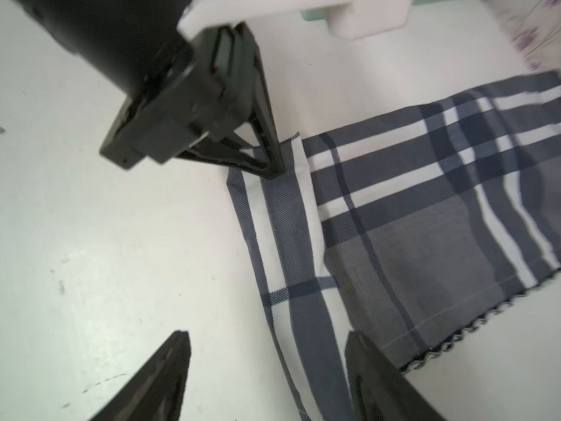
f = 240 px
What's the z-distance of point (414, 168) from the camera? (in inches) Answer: It's roughly 10.4 in from the lens.
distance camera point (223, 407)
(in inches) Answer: Estimated at 6.5 in.
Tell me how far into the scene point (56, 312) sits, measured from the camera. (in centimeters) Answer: 15.3 cm.
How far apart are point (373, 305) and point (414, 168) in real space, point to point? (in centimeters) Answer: I get 14.3 cm.
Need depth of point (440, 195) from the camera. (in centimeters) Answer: 26.3 cm from the camera.
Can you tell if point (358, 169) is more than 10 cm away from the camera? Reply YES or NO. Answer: YES
